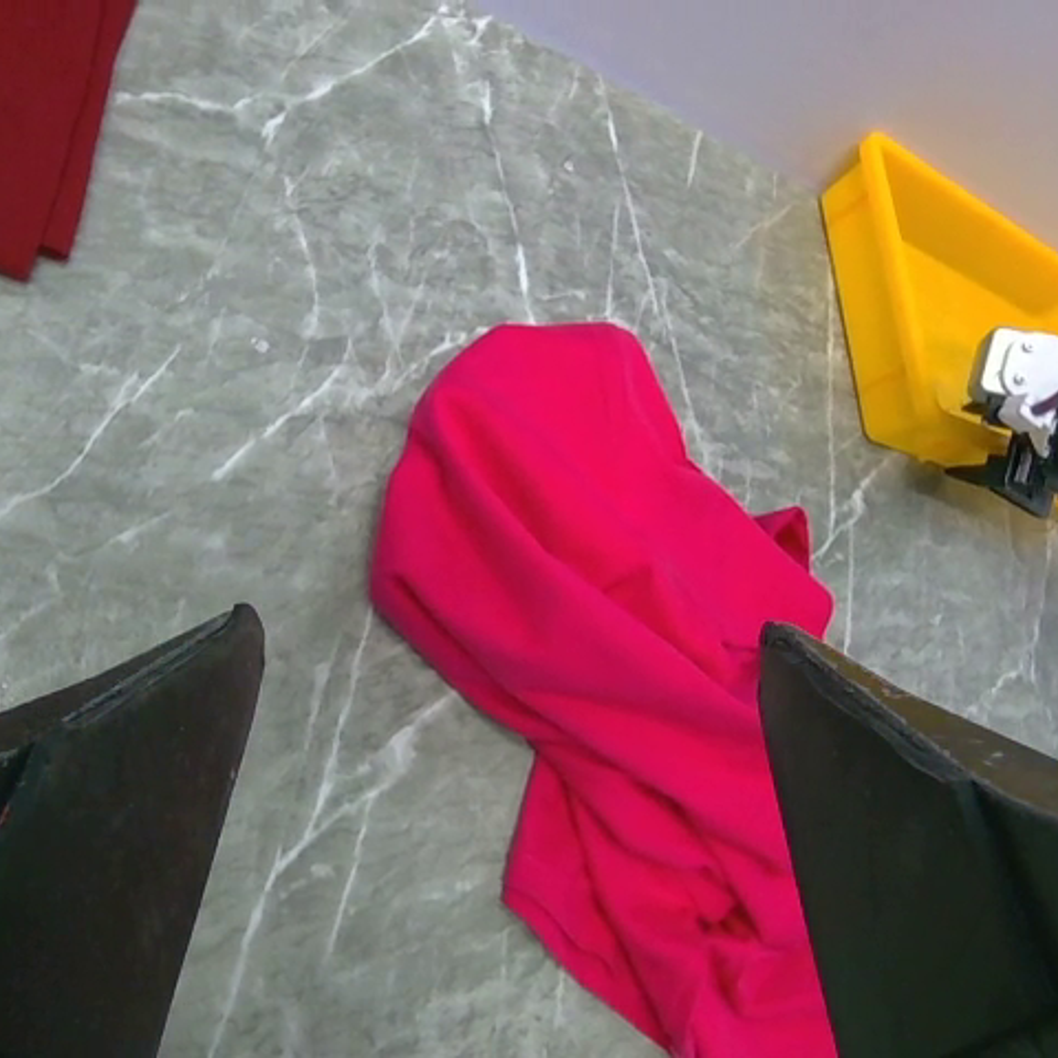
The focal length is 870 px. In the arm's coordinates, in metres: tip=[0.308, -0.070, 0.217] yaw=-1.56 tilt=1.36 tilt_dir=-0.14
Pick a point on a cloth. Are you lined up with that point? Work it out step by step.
Cloth: pixel (585, 585)
Where the gripper would land if lowered vertically: (199, 782)
Error right in the image ≈ 0.122 m
Error up in the image ≈ 0.081 m
Image right, in the arm's axes = (cos(yaw), sin(yaw)) = (cos(-1.56), sin(-1.56)) = (0.011, -1.000)
Image up, in the arm's axes = (-sin(yaw), cos(yaw)) = (1.000, 0.011)
Move = error right * image right + error up * image up = 0.122 * (0.011, -1.000) + 0.081 * (1.000, 0.011) = (0.082, -0.121) m
New position = tip + move = (0.308, -0.070) + (0.082, -0.121) = (0.390, -0.191) m
Distance to move = sqrt(0.082^2 + (-0.121)^2) = 0.146 m
Lined up (within 0.02 m)? 0.146 >= 0.02, so no
